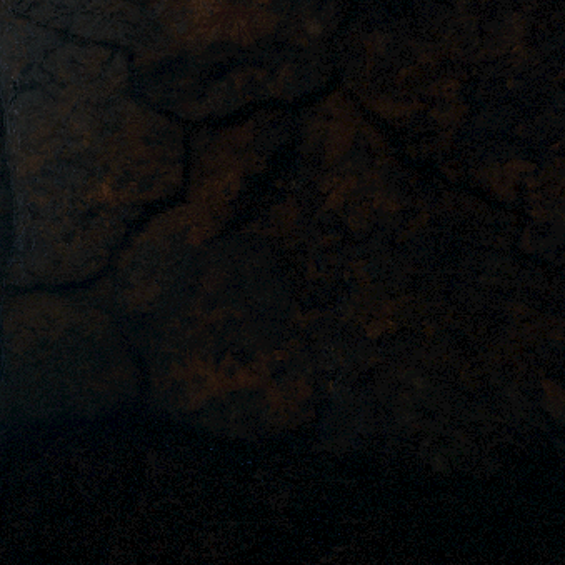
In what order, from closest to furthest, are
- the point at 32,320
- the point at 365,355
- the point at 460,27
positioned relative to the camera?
the point at 365,355, the point at 460,27, the point at 32,320

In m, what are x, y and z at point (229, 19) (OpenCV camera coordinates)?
(-0.43, -2.00, 4.10)

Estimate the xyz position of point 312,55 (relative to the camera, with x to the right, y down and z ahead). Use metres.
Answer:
(0.18, -1.63, 3.99)

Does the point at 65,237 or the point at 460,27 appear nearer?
the point at 460,27

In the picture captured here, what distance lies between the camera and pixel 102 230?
13.9ft

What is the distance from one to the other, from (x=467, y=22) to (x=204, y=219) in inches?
88.2

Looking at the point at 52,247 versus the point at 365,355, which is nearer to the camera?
the point at 365,355

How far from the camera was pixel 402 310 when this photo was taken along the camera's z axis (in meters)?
3.66

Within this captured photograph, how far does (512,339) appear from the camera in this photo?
12.0 feet

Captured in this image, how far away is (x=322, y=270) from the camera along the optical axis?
4101mm

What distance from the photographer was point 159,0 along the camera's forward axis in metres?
4.10

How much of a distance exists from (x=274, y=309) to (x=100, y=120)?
6.73ft

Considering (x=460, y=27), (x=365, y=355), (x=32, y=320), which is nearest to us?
(x=365, y=355)

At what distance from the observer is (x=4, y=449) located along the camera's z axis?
3249 mm

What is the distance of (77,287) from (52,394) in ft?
3.10

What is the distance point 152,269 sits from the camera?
430 centimetres

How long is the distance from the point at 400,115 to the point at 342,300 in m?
1.34

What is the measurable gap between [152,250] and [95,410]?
135 centimetres

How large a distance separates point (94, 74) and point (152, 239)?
4.59ft

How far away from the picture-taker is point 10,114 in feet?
14.5

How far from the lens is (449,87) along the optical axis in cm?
402

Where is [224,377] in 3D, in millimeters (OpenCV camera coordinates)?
(-467, 731, 4043)
